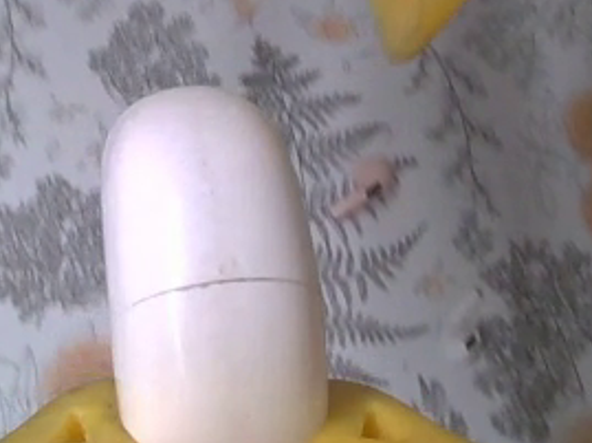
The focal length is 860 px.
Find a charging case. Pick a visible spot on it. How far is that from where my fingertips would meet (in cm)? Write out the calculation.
Where the fingertips would meet: pixel (219, 439), depth ≈ 9.3 cm
Charging case: pixel (207, 289), depth ≈ 7.6 cm
Forward = object depth - fingertip depth = 7.6 - 9.3 = -1.7 cm
Right of the fingertips ≈ -0.1 cm
Down from the fingertips ≈ -2.0 cm
Straight-line distance = sqrt(forward^2 + right^2 + down^2) = sqrt((-1.7)^2 + (-0.1)^2 + (-2.0)^2) = 2.6 cm
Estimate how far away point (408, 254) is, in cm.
35.2
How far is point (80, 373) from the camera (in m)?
0.320
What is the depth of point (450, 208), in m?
0.363
